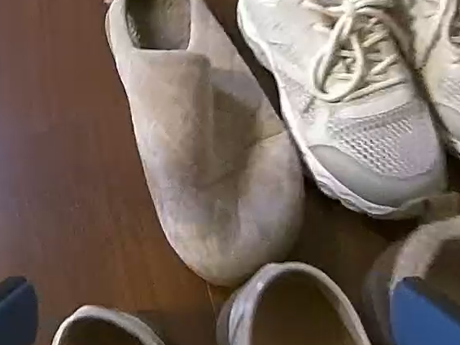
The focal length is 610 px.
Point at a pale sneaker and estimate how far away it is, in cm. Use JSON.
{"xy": [313, 14], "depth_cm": 41.2}
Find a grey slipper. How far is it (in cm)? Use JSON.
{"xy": [219, 157], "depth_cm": 40.0}
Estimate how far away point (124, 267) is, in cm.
41.3
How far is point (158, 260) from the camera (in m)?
0.415
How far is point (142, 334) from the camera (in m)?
0.310
